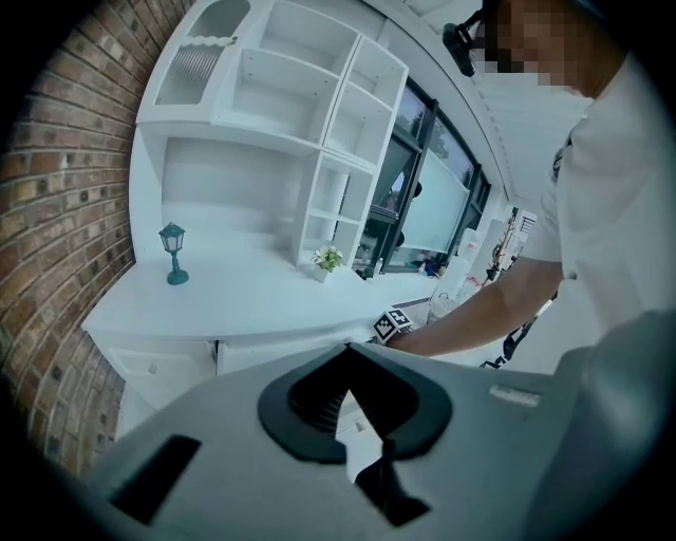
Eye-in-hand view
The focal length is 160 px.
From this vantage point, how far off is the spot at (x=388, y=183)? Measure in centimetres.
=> The spot at (x=388, y=183) appears at a camera distance of 147.8 centimetres.
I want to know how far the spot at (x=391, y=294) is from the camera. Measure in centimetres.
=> Along the camera's viewing axis, the spot at (x=391, y=294) is 180.2 centimetres out.
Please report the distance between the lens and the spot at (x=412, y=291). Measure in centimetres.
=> Looking through the camera, the spot at (x=412, y=291) is about 203.9 centimetres away.
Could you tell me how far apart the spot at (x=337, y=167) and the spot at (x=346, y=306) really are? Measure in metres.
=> The actual distance between the spot at (x=337, y=167) and the spot at (x=346, y=306) is close to 0.667 metres.
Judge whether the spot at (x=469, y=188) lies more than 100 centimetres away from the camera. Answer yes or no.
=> yes
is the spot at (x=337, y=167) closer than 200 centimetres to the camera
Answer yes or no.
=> yes
